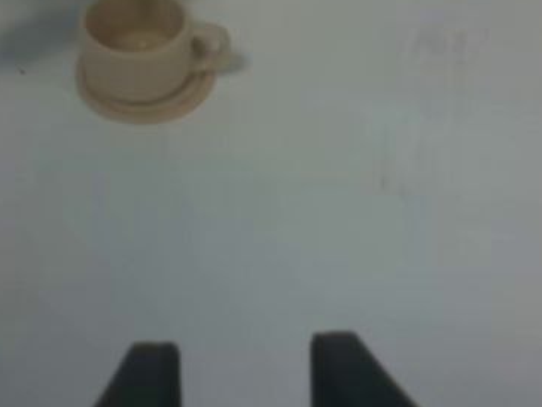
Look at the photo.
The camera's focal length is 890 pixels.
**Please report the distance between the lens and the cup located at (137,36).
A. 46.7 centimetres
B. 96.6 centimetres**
A

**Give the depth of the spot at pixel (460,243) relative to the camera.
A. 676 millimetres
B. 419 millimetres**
B

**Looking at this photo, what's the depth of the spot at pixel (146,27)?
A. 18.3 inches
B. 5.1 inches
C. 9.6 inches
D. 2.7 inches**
A

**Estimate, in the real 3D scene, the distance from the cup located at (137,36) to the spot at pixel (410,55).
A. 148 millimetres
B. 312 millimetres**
A

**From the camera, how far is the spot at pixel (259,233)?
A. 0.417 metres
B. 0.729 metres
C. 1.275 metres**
A

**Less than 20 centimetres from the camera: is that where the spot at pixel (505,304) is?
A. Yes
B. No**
B

